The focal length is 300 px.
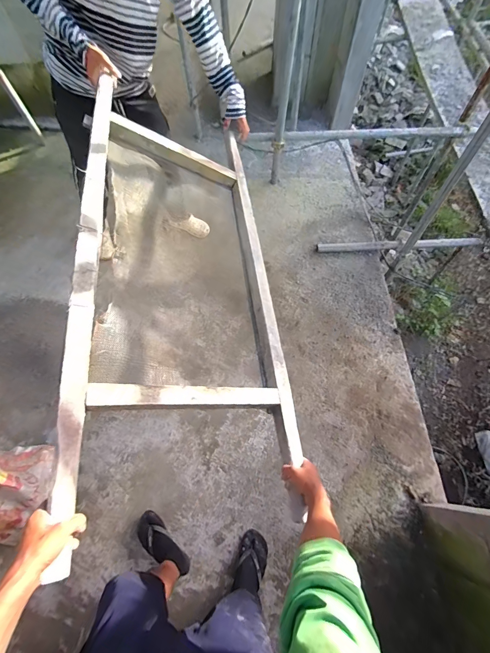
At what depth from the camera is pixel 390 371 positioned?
4.985 feet

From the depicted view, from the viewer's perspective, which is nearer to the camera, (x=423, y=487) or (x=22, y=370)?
(x=423, y=487)

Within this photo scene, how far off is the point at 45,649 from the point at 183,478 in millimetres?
690

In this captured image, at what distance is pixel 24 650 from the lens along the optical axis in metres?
1.06

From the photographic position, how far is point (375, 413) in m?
1.43

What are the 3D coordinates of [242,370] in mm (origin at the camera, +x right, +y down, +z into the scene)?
(-14, 221, 1513)

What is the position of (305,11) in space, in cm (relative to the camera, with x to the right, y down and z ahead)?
(34.8, -182.8, 175.0)

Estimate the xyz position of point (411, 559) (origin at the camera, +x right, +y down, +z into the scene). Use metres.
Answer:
(0.661, 0.923, 1.196)

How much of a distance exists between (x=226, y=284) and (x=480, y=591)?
5.213ft

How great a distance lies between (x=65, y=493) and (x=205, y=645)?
0.41m

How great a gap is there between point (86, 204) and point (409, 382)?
152.3cm

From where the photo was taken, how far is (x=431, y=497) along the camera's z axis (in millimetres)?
1269

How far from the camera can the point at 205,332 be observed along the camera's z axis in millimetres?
1610

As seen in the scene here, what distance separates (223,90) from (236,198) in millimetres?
444

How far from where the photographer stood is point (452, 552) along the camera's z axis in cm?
104.5

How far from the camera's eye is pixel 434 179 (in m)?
2.21

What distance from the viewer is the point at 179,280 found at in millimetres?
1720

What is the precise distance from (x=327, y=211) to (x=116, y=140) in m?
1.45

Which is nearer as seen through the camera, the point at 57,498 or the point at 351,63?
the point at 57,498

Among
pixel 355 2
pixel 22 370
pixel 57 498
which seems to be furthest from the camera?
pixel 355 2

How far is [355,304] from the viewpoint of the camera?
1.70 metres

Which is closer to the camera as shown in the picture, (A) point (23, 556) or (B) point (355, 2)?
(A) point (23, 556)

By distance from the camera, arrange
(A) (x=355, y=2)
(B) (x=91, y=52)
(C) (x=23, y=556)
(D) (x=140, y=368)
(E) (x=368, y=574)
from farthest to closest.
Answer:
1. (A) (x=355, y=2)
2. (E) (x=368, y=574)
3. (B) (x=91, y=52)
4. (D) (x=140, y=368)
5. (C) (x=23, y=556)
